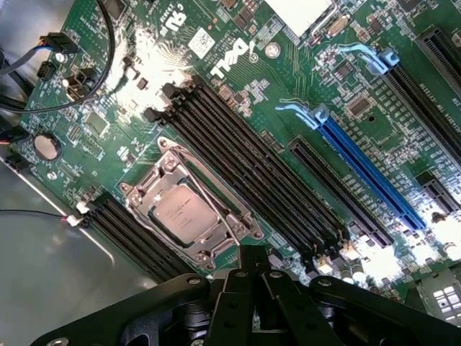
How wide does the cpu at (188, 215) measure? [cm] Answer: 4.0 centimeters
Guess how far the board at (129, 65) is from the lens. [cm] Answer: 18.2 centimeters
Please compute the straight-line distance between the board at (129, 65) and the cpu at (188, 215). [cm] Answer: 11.0 centimeters
